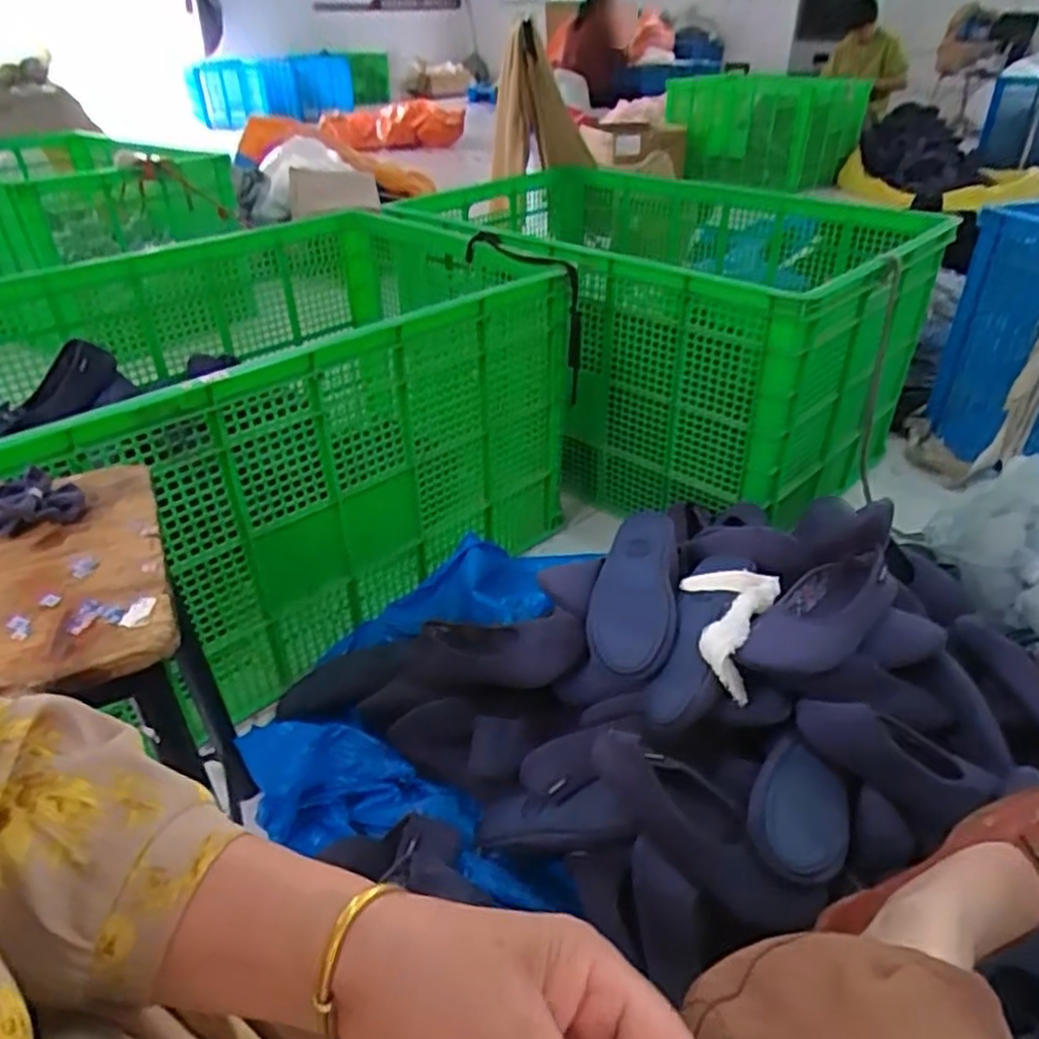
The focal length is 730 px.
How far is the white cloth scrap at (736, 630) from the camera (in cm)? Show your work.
Opposite edges: (742, 569), (741, 707)
Physical size: about 15.9 cm
Size in the image = sqrt((742 - 741)^2 + (707 - 569)^2) = 138 px
Distance = focal length * physical size / size in the image = 730 * 15.9 / 138 = 84.1 cm
